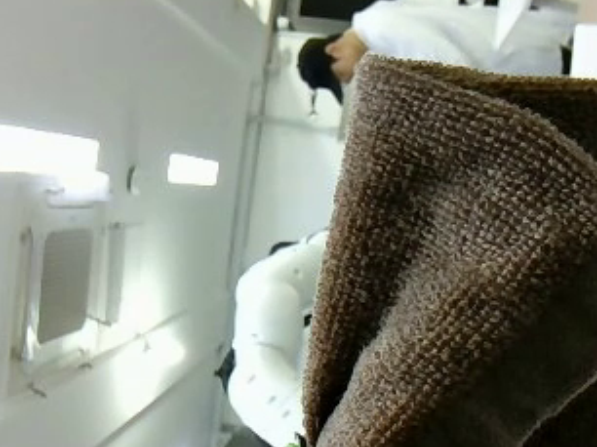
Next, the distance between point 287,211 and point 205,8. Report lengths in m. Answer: 1.82
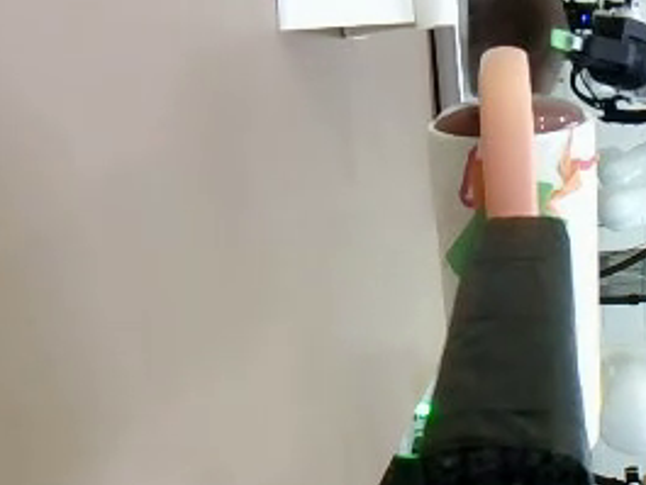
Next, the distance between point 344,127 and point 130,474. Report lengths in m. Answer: 0.33
